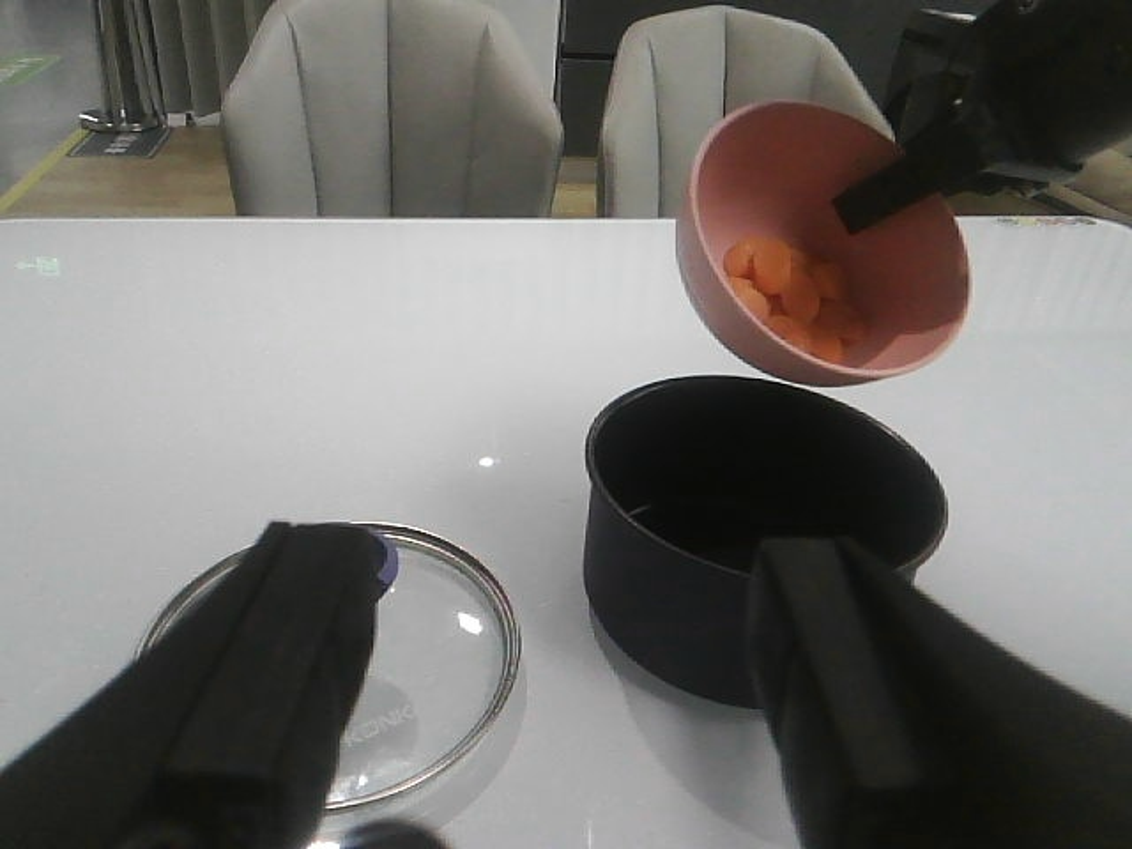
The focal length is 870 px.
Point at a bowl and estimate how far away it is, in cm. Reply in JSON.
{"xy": [772, 167], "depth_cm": 40.0}
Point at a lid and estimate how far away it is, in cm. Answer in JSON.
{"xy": [443, 673], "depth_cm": 40.6}
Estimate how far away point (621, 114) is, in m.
1.283
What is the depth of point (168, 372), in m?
0.616
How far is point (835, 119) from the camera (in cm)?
38.7
